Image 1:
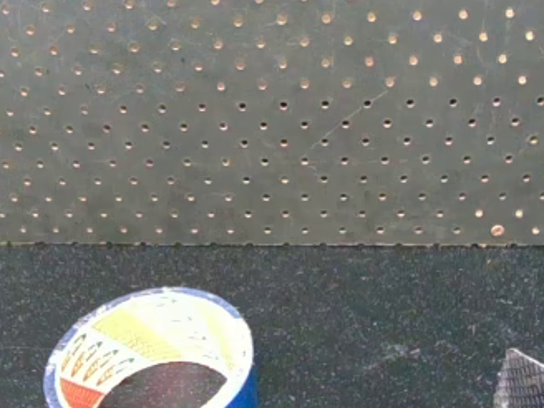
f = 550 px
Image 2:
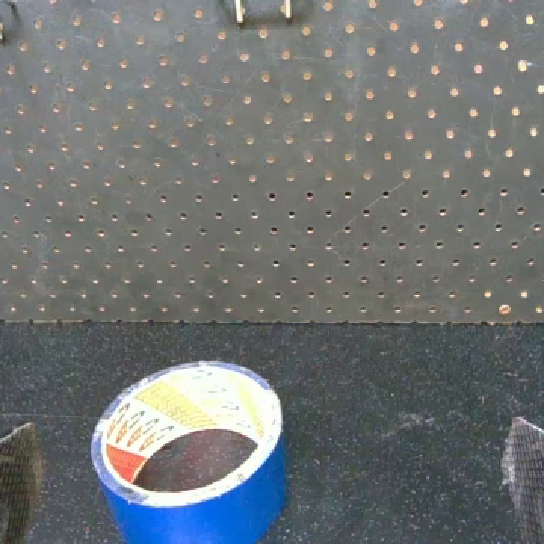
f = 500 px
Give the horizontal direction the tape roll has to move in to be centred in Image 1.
right

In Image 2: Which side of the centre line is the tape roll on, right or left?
left

